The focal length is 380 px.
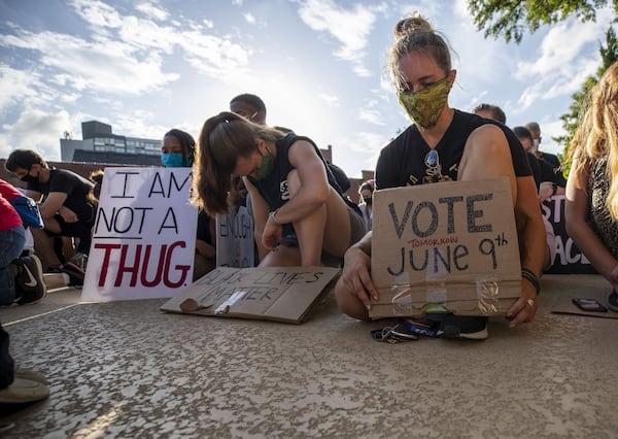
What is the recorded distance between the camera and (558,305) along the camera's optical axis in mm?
1597

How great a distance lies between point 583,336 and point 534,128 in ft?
12.5

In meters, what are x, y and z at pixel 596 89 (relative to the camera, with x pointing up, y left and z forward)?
(0.51, -1.13, 1.50)

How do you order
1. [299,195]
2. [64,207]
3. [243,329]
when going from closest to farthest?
1. [243,329]
2. [299,195]
3. [64,207]

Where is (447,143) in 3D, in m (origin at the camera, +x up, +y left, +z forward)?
(0.29, -0.53, 1.47)

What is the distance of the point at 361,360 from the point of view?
3.45 feet

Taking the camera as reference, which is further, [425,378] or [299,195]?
[299,195]

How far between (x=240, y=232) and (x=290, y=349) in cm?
161

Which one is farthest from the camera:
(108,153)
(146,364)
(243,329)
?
(108,153)

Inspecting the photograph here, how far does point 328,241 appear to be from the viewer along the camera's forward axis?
2.24m

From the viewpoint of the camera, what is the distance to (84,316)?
1.74m

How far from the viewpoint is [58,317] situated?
1.74 metres

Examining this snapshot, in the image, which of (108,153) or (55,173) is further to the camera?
(108,153)

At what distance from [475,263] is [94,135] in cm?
2603

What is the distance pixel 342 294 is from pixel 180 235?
4.24 feet

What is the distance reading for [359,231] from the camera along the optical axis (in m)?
2.37

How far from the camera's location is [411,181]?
154 centimetres

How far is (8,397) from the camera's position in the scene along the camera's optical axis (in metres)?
0.80

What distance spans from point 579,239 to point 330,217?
115 cm

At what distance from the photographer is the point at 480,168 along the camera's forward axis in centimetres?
131

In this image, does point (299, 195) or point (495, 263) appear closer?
point (495, 263)

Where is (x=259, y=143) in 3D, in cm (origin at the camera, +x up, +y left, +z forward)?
(41, 27, 205)

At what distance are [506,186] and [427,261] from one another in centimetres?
33
